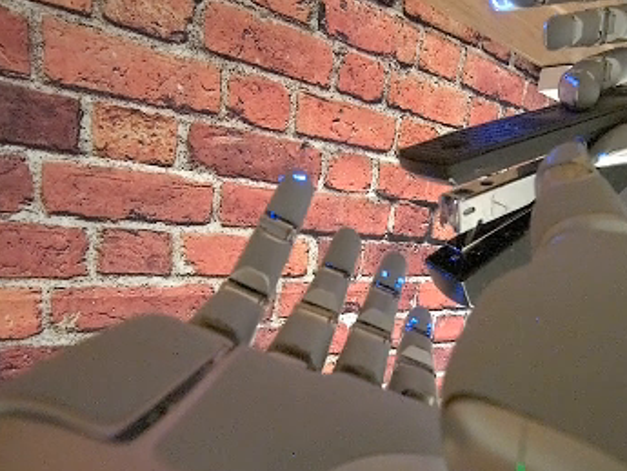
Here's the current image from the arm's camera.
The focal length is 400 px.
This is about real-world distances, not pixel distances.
Q1. How far does the spot at pixel <458, 15> sit from the spot at pixel <404, 306>? Roughly is fine.
A1. About 19 in.

Q2. Depth estimate for the spot at pixel <338, 97>, please. Roughly is fine.
A2. About 25 in from the camera.

Q3. Estimate the real-world distance between the spot at pixel <68, 310> and the spot at pixel <338, 97>. Roughly is fine.
A3. Close to 18 in.

Q4. Given the spot at pixel <68, 310> and the spot at pixel <458, 15>, return the one closer to the camera.
A4. That would be the spot at pixel <68, 310>.

